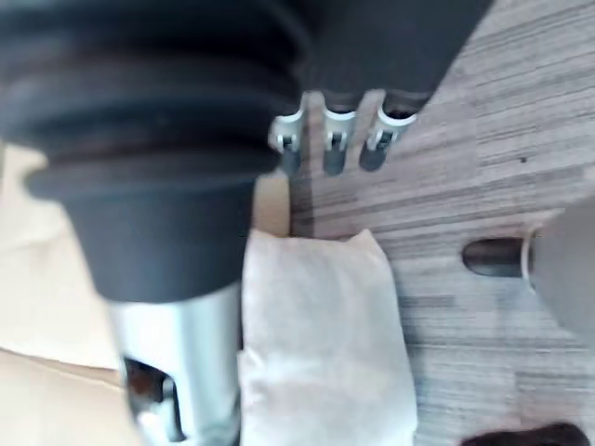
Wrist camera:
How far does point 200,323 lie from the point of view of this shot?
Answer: approx. 3.0 in
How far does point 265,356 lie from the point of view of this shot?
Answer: approx. 12.9 in
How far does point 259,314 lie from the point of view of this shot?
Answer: approx. 13.2 in
